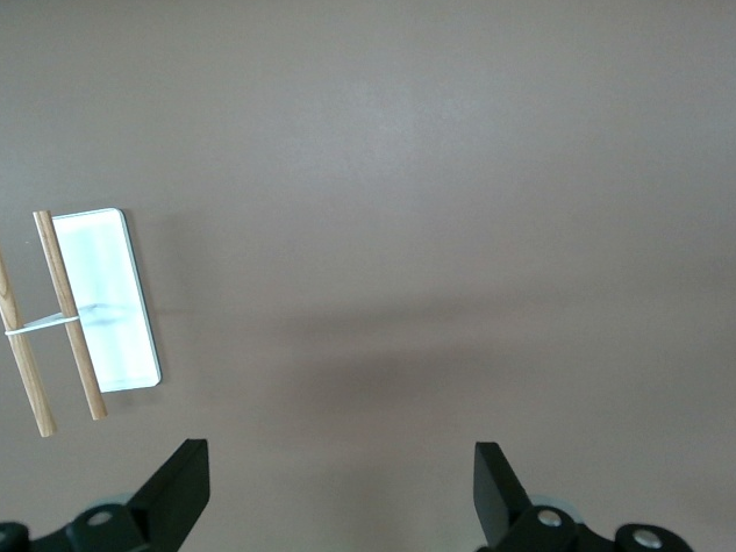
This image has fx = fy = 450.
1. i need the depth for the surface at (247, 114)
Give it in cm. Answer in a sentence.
The surface at (247, 114) sits 57.4 cm from the camera.
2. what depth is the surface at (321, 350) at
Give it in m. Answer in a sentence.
The range from the camera to the surface at (321, 350) is 0.630 m.
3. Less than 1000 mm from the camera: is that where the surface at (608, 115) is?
Yes
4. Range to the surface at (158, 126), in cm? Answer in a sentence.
The surface at (158, 126) has a depth from the camera of 58.4 cm.
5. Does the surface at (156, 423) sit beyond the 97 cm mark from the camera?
No
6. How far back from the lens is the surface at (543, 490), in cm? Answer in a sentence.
The distance between the lens and the surface at (543, 490) is 65.2 cm.
